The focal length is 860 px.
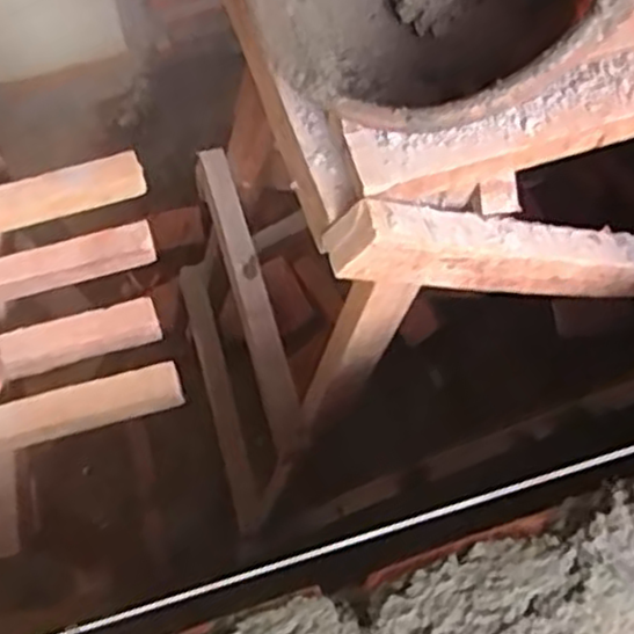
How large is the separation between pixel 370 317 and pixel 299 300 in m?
1.211

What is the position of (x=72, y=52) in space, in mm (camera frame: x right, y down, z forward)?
(-651, -704, 2179)

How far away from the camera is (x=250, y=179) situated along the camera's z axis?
1265 millimetres

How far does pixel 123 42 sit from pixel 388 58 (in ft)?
5.754

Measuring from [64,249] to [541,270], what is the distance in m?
0.508

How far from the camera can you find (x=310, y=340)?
6.704 ft

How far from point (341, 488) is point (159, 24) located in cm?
121.3

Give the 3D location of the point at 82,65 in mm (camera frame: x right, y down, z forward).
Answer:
(-622, -669, 2181)

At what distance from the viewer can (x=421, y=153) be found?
64.1 centimetres

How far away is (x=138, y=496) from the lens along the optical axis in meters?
1.667

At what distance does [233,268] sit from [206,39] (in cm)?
108.9

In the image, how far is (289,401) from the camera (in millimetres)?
1141

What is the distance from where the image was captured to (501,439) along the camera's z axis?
5.052 ft

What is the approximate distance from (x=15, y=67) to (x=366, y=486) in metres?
1.433

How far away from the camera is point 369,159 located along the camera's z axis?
0.639 m

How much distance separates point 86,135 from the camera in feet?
7.242

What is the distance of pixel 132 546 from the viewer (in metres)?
1.656

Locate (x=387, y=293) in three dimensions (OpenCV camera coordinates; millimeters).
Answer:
(66, -24, 821)
